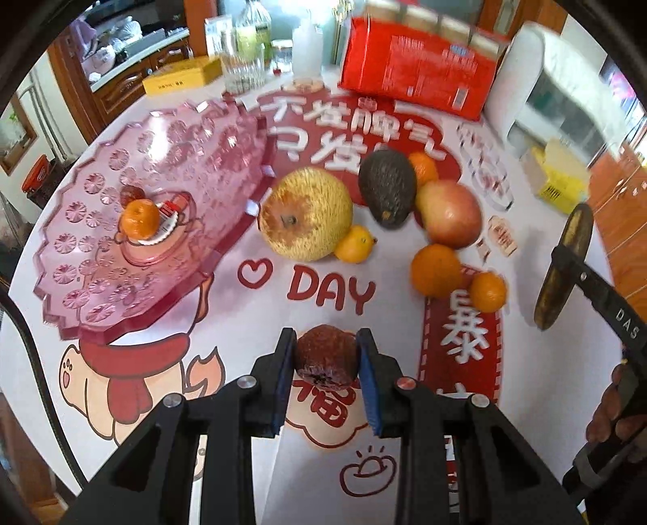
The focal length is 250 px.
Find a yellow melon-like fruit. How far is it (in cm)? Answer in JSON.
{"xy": [306, 215], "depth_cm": 15.8}
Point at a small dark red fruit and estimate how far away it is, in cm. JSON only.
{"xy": [326, 360], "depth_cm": 9.7}
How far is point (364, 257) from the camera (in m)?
0.197
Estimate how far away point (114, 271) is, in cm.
18.7
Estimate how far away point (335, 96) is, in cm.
34.8
